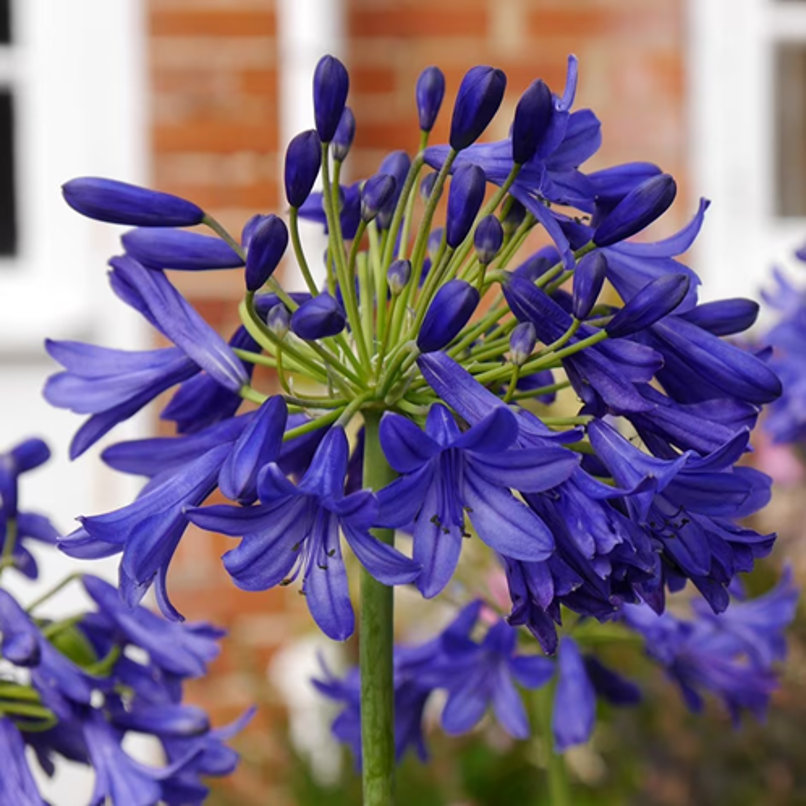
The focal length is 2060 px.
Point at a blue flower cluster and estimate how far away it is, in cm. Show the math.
Position in the image: (441, 387)
Endpoints: (52, 342), (751, 426)
Apparent span = sqrt((751 - 52)**2 + (426 - 342)**2) = 704 px
Real span ~ 15.5 cm
Depth = focal length * real span / apparent span = 2060 * 15.5 / 704 = 45.4 cm
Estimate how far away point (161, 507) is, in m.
0.444
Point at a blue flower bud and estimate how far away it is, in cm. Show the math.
Position in the image: (128, 204)
Endpoints: (62, 191), (203, 217)
Apparent span = sqrt((203 - 62)**2 + (217 - 191)**2) = 143 px
Real span ~ 3.3 cm
Depth = focal length * real span / apparent span = 2060 * 3.3 / 143 = 47.5 cm
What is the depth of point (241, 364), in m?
0.469
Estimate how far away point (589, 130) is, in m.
0.467
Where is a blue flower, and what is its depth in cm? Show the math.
Position in the image: (308, 536)
Endpoints: (190, 509), (410, 581)
Apparent span = sqrt((410 - 190)**2 + (581 - 509)**2) = 231 px
Real span ~ 4.9 cm
Depth = focal length * real span / apparent span = 2060 * 4.9 / 231 = 43.7 cm
